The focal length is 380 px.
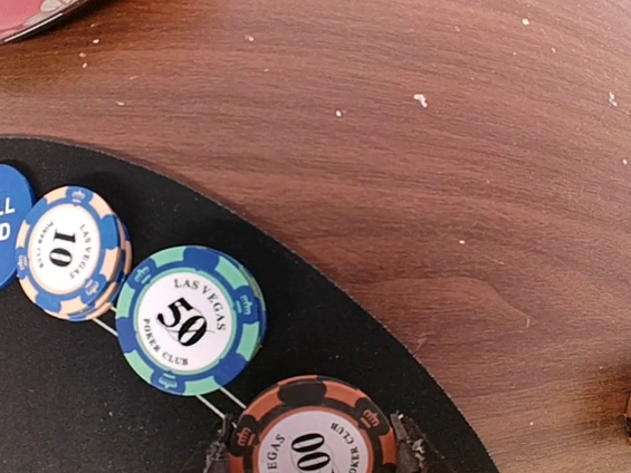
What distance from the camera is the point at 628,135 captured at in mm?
139

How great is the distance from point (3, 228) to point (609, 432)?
0.244 metres

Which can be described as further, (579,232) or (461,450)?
(579,232)

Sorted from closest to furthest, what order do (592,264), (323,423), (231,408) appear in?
(323,423) → (231,408) → (592,264)

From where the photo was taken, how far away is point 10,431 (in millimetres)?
91

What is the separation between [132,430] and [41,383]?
36 millimetres

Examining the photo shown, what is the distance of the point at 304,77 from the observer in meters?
0.130

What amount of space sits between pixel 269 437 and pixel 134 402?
0.049 metres

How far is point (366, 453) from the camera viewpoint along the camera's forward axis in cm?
7.9

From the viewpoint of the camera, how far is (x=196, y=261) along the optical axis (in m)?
0.096

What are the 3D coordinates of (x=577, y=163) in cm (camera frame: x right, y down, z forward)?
(11.1, -3.1, 13.1)

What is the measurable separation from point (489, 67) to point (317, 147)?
8.6 centimetres

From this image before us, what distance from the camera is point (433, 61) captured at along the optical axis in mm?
136

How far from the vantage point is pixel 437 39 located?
139 millimetres

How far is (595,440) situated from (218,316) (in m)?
0.150

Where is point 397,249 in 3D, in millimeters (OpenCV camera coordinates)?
(26, 4, 118)

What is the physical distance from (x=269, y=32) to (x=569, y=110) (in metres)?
0.134

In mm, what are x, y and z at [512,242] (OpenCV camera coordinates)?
(69, 2, 121)

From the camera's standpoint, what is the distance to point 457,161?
0.414 ft

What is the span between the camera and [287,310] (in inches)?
4.26

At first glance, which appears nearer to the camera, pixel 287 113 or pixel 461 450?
pixel 461 450

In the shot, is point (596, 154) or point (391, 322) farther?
point (596, 154)

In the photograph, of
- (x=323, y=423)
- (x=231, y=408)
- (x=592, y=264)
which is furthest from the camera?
(x=592, y=264)
